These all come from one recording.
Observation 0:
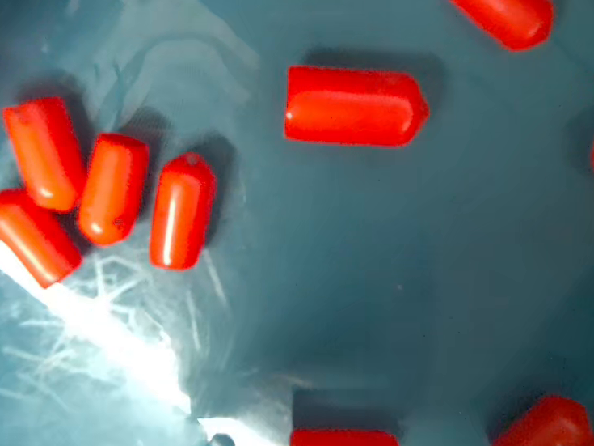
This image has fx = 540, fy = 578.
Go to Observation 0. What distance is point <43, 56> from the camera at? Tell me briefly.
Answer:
Roughly 96 mm.
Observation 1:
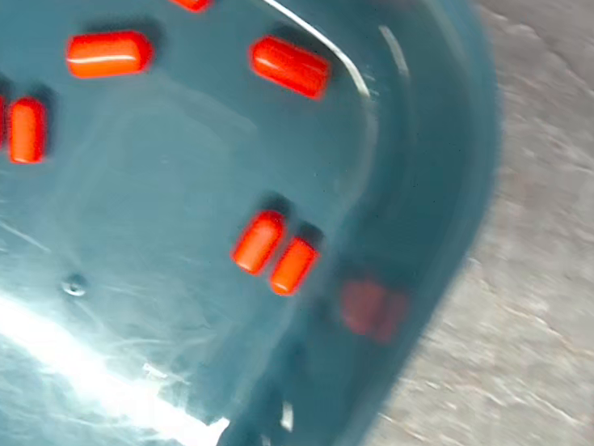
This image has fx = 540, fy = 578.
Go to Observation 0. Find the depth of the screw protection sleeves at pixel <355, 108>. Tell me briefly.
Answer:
90 mm.
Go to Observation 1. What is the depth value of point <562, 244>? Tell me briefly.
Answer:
That's 185 mm.
